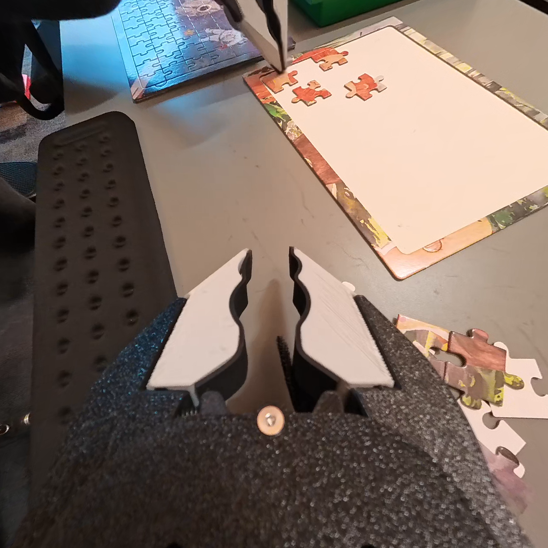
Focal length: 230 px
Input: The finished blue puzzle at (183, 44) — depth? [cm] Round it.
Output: 31 centimetres.
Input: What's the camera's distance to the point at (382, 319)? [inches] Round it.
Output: 3 inches.
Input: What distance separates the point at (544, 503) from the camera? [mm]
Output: 117 millimetres.
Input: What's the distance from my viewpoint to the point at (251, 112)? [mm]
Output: 256 millimetres.
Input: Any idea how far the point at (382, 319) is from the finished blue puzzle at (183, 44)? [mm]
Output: 435 millimetres.
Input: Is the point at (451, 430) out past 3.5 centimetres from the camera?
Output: Yes.
